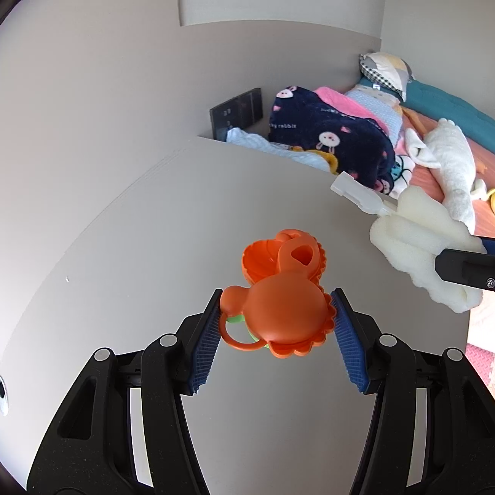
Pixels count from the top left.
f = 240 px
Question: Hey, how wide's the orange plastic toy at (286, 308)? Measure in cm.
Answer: 4.5 centimeters

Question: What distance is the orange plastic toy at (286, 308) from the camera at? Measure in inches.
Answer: 3.7 inches

